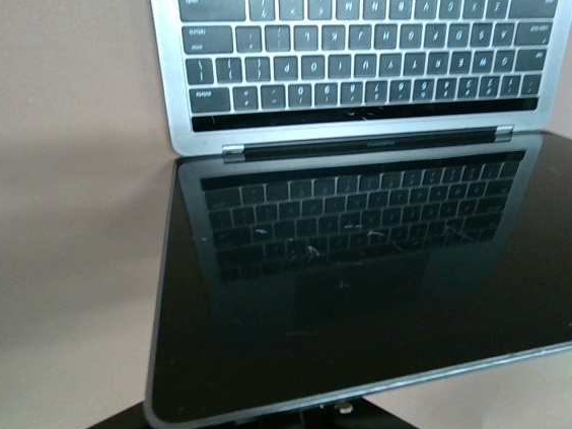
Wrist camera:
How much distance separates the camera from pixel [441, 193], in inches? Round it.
9 inches
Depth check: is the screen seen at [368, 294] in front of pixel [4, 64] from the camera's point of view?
Yes
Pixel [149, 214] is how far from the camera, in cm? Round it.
29 centimetres
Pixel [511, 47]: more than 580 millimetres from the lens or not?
No
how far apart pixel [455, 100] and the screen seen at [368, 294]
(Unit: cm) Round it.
22 centimetres
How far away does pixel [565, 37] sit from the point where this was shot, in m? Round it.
0.30 metres
